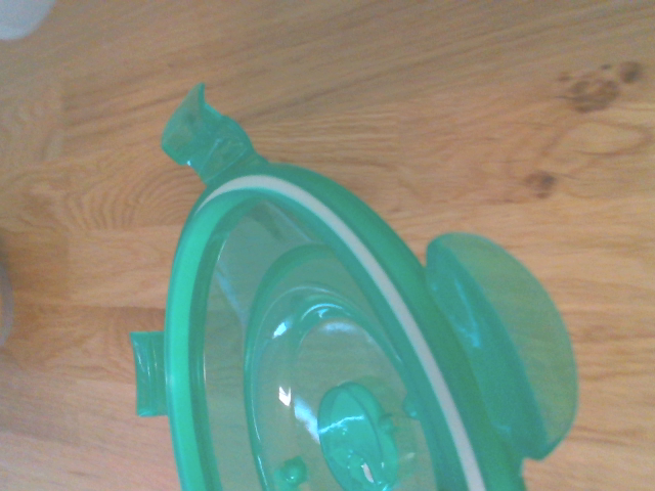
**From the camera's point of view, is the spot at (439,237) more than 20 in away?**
No

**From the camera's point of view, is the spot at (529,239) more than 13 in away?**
No

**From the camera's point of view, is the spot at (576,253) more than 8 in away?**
Yes

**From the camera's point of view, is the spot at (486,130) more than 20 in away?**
No

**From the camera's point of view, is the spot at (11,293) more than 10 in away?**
Yes

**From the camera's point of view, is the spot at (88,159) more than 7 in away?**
Yes

